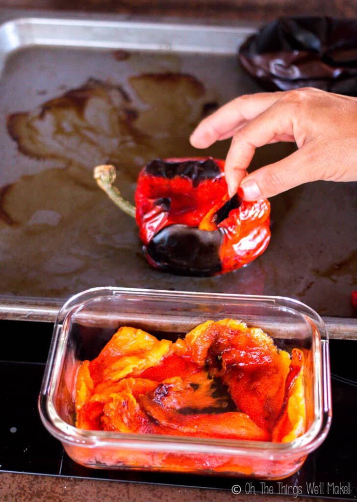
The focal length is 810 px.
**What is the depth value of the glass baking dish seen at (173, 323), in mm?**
About 565 mm

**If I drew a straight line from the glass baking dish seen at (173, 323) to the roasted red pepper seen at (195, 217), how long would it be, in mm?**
About 100 mm

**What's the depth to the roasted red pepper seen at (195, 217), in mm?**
About 627 mm

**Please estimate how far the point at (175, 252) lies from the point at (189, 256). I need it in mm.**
About 11 mm

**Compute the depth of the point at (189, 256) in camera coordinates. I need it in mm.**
About 613 mm

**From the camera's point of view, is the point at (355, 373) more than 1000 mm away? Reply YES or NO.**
NO

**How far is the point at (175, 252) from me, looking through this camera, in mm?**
About 613 mm

